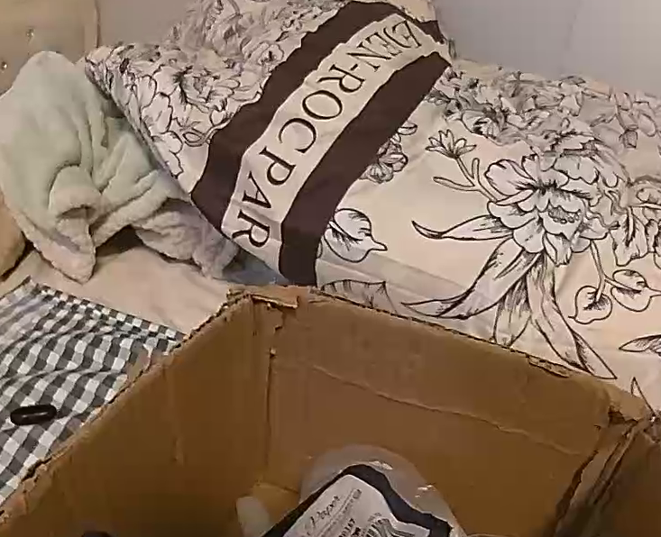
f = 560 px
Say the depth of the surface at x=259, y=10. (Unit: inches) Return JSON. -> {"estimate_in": 26.2}
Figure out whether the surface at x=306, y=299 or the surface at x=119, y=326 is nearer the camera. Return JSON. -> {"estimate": "surface at x=306, y=299"}
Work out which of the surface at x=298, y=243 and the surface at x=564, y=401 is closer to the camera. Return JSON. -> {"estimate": "surface at x=564, y=401"}
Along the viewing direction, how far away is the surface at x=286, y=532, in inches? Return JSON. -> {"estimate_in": 8.0}
